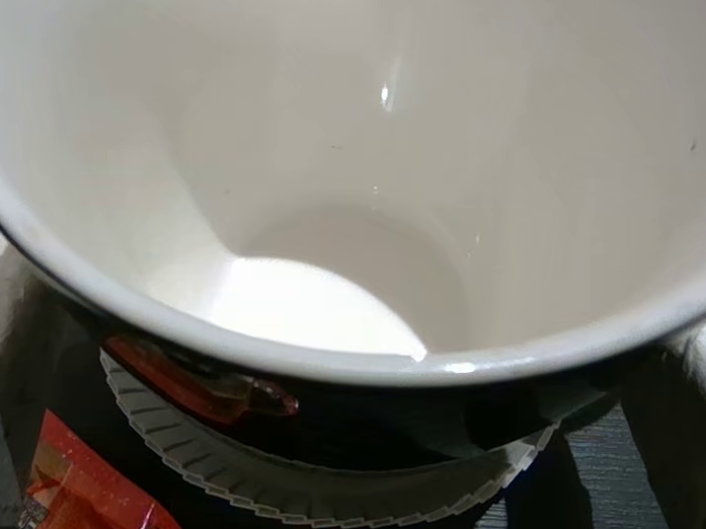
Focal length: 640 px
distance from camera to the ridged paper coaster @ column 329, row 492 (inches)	4.9
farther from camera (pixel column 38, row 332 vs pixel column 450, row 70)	pixel column 450, row 70
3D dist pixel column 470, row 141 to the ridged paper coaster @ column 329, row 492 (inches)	2.9
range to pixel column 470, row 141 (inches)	4.9
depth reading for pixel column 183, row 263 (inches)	4.8
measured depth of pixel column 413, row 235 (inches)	5.4
